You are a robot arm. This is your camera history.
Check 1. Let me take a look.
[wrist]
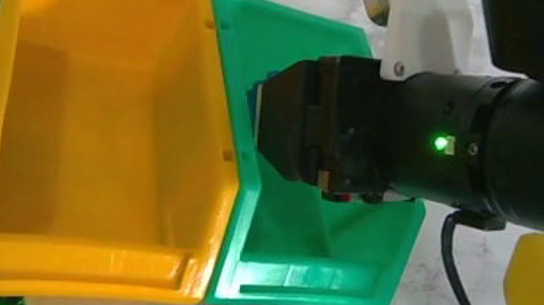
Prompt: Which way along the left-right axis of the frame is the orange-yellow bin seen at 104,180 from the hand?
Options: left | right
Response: left

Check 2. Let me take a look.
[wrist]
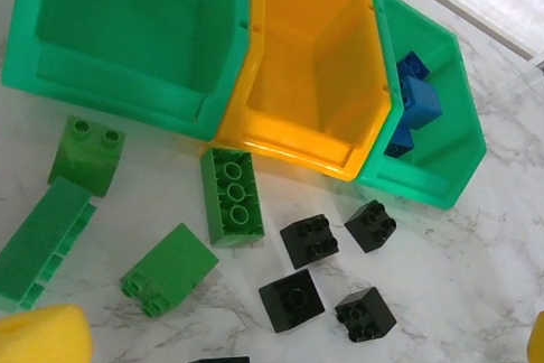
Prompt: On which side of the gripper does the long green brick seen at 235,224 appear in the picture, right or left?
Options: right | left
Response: left

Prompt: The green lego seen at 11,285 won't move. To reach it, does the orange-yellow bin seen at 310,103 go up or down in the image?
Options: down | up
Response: down

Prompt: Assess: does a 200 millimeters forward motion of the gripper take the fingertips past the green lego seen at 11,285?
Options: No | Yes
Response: Yes

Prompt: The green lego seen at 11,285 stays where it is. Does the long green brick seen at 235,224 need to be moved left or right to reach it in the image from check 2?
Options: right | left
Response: left

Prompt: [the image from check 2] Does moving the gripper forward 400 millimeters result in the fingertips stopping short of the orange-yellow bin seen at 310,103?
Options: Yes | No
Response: No

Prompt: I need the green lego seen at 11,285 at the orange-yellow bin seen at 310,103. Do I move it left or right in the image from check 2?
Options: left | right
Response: right

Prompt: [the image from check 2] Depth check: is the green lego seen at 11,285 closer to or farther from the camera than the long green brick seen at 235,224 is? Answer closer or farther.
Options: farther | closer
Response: closer

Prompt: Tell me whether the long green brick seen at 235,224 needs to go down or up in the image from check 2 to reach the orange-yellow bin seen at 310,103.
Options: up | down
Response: up

